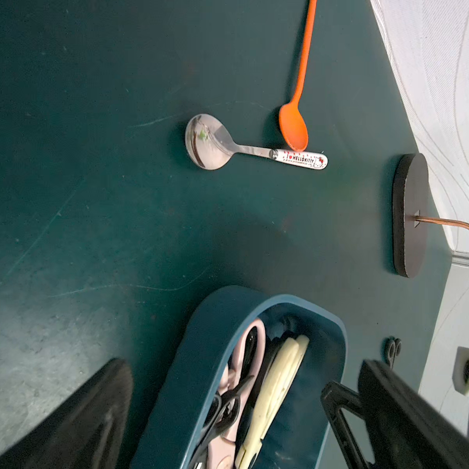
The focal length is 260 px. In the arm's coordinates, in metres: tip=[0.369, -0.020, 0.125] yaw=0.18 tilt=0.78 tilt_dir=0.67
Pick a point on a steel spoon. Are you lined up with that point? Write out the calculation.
Steel spoon: at (212, 147)
Spot straight below the gripper: (137, 290)
Gap right in the picture ≈ 0.050 m
Gap up in the picture ≈ 0.091 m
Picture right, in the arm's axes = (cos(yaw), sin(yaw)) = (cos(0.18), sin(0.18)) = (0.984, 0.179)
Picture up, in the arm's axes = (-sin(yaw), cos(yaw)) = (-0.179, 0.984)
Move = gap right × picture right + gap up × picture up = 0.050 × (0.984, 0.179) + 0.091 × (-0.179, 0.984) = (0.033, 0.098) m
New position = tip + move = (0.369, -0.020) + (0.033, 0.098) = (0.402, 0.078) m
Length of the move = √(0.033² + 0.098²) = 0.103 m
Lined up (within 0.02 m)? 0.103 ≥ 0.02, so no
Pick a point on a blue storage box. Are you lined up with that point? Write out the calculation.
Blue storage box: at (224, 315)
Spot straight below the gripper: (137, 290)
Gap right in the picture ≈ 0.040 m
Gap up in the picture ≈ -0.013 m
Picture right, in the arm's axes = (cos(yaw), sin(yaw)) = (cos(0.18), sin(0.18)) = (0.984, 0.179)
Picture up, in the arm's axes = (-sin(yaw), cos(yaw)) = (-0.179, 0.984)
Move = gap right × picture right + gap up × picture up = 0.040 × (0.984, 0.179) + (-0.013) × (-0.179, 0.984) = (0.042, -0.006) m
New position = tip + move = (0.369, -0.020) + (0.042, -0.006) = (0.411, -0.026) m
Length of the move = √(0.042² + (-0.006)²) = 0.042 m
Lined up (within 0.02 m)? 0.042 ≥ 0.02, so no
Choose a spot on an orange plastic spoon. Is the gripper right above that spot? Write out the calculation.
Orange plastic spoon: at (292, 126)
Spot straight below the gripper: (137, 290)
Gap right in the picture ≈ 0.146 m
Gap up in the picture ≈ 0.120 m
Picture right, in the arm's axes = (cos(yaw), sin(yaw)) = (cos(0.18), sin(0.18)) = (0.984, 0.179)
Picture up, in the arm's axes = (-sin(yaw), cos(yaw)) = (-0.179, 0.984)
Move = gap right × picture right + gap up × picture up = 0.146 × (0.984, 0.179) + 0.120 × (-0.179, 0.984) = (0.122, 0.144) m
New position = tip + move = (0.369, -0.020) + (0.122, 0.144) = (0.491, 0.124) m
Length of the move = √(0.122² + 0.144²) = 0.189 m
Lined up (within 0.02 m)? 0.189 ≥ 0.02, so no
